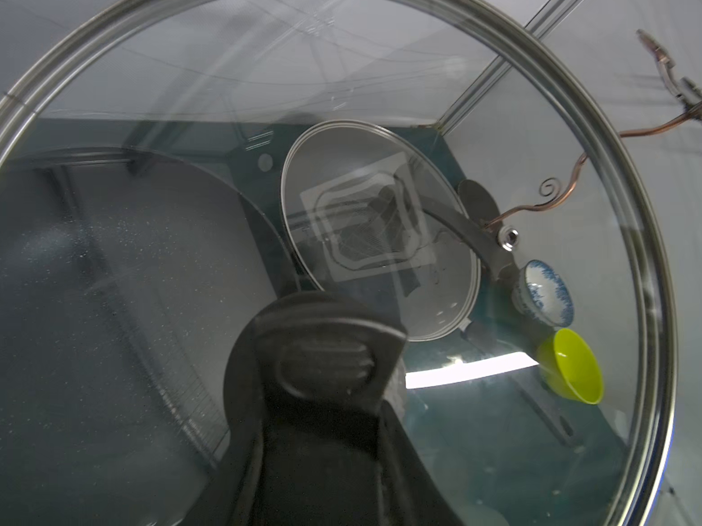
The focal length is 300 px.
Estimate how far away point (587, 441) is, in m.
0.509
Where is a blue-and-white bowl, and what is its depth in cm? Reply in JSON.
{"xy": [541, 296], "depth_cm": 56.1}
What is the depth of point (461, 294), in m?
0.408
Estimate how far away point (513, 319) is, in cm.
55.2
